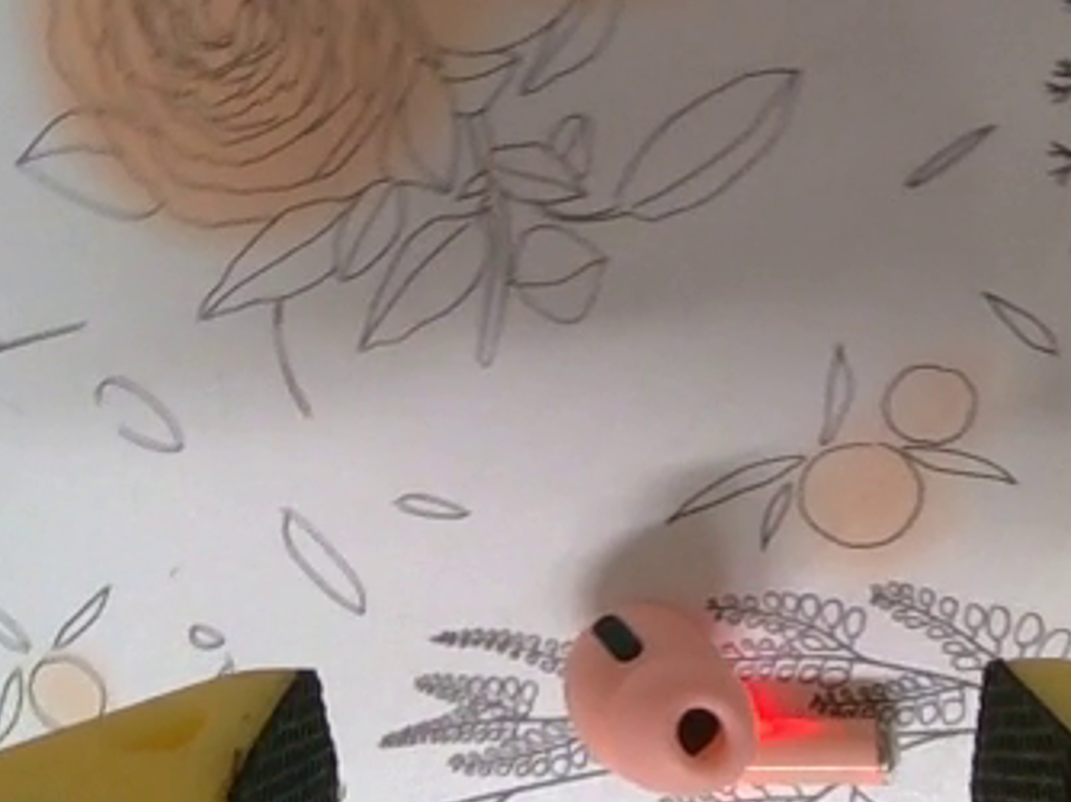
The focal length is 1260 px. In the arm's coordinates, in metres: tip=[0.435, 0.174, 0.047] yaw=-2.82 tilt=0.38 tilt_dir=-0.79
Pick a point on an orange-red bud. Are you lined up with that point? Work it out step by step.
Orange-red bud: pixel (713, 704)
Where the gripper would land: (689, 629)
Error right in the picture ≈ 0.003 m
Error up in the picture ≈ -0.005 m
Picture right, in the arm's axes = (cos(yaw), sin(yaw)) = (cos(-2.82), sin(-2.82)) = (-0.949, -0.316)
Picture up, in the arm's axes = (-sin(yaw), cos(yaw)) = (0.316, -0.949)
Move = error right × picture right + error up × picture up = 0.003 × (-0.949, -0.316) + (-0.005) × (0.316, -0.949) = (-0.004, 0.004) m
New position = tip + move = (0.435, 0.174) + (-0.004, 0.004) = (0.431, 0.178) m
Distance to move = √((-0.004)² + 0.004²) = 0.006 m
Lined up (within 0.02 m)? 0.006 < 0.02, so yes
